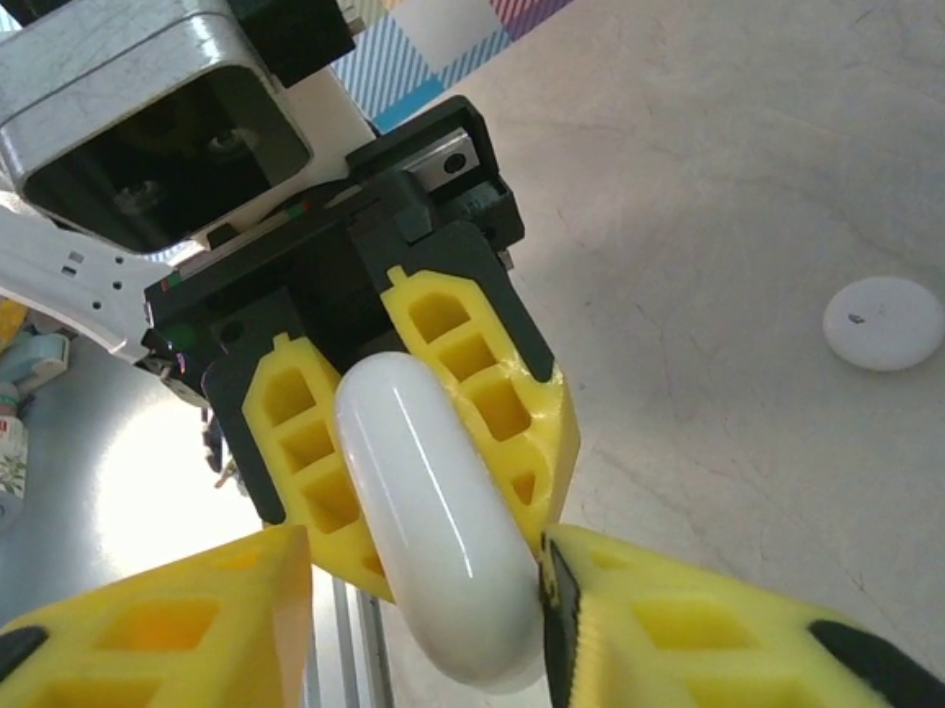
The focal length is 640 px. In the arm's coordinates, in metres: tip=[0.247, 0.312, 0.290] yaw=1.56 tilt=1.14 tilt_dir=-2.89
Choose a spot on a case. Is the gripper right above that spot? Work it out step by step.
Case: at (430, 528)
Going straight down, the gripper lands at: (424, 560)
Error right in the image ≈ 0.002 m
Error up in the image ≈ 0.004 m
Image right, in the arm's axes = (cos(yaw), sin(yaw)) = (cos(1.56), sin(1.56)) = (0.011, 1.000)
Image up, in the arm's axes = (-sin(yaw), cos(yaw)) = (-1.000, 0.011)
Move = error right · image right + error up · image up = 0.002 · (0.011, 1.000) + 0.004 · (-1.000, 0.011) = (-0.004, 0.002) m
Target = tip + move = (0.247, 0.312) + (-0.004, 0.002) = (0.243, 0.314) m
Length of the move = √((-0.004)² + 0.002²) = 0.004 m
Lined up (within 0.02 m)? 0.004 < 0.02, so yes
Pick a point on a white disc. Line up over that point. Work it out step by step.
White disc: at (883, 324)
Going straight down, the gripper lands at: (424, 560)
Error right in the image ≈ 0.114 m
Error up in the image ≈ 0.150 m
Image right, in the arm's axes = (cos(yaw), sin(yaw)) = (cos(1.56), sin(1.56)) = (0.011, 1.000)
Image up, in the arm's axes = (-sin(yaw), cos(yaw)) = (-1.000, 0.011)
Move = error right · image right + error up · image up = 0.114 · (0.011, 1.000) + 0.150 · (-1.000, 0.011) = (-0.149, 0.116) m
Target = tip + move = (0.247, 0.312) + (-0.149, 0.116) = (0.098, 0.428) m
Length of the move = √((-0.149)² + 0.116²) = 0.189 m
Lined up already (within 0.02 m)? 0.189 ≥ 0.02, so no
